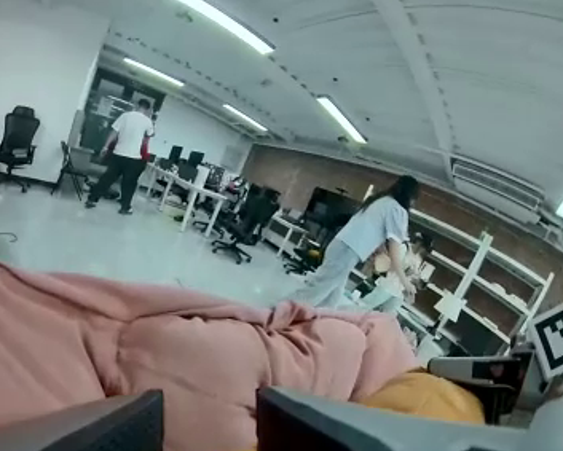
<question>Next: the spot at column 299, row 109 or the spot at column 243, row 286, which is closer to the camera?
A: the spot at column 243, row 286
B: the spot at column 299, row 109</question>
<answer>A</answer>
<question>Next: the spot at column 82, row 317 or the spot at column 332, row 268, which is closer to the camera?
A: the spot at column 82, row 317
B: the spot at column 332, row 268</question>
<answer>A</answer>
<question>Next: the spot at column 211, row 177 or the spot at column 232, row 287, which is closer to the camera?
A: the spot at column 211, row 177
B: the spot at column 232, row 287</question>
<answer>B</answer>
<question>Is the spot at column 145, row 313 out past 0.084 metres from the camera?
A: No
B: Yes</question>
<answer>B</answer>
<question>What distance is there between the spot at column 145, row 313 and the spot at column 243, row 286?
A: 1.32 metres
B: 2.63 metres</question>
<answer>B</answer>
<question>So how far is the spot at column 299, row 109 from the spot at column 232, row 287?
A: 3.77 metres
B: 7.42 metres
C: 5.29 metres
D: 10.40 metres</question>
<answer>A</answer>
